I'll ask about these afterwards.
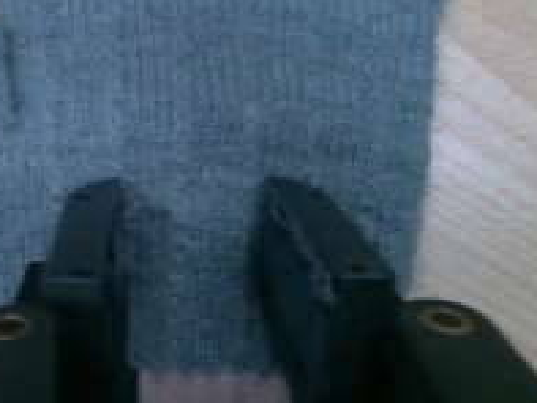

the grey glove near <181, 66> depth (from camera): 3.8in
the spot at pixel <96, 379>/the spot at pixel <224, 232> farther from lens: the spot at pixel <224, 232>
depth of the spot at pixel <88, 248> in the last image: 2.9in
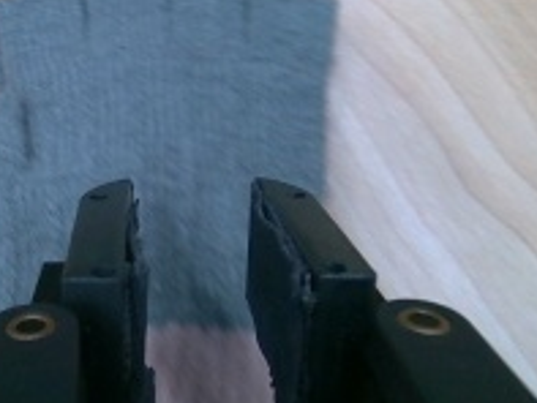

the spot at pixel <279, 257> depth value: 3.3in
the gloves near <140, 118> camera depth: 6.4in
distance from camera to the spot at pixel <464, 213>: 6.9in
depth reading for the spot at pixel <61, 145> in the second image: 6.2in
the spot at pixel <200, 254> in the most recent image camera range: 6.2in
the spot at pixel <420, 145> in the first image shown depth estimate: 4.7in
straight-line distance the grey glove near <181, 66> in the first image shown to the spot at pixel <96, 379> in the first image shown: 2.0in
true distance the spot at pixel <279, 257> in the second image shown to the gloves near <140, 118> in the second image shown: 3.6in
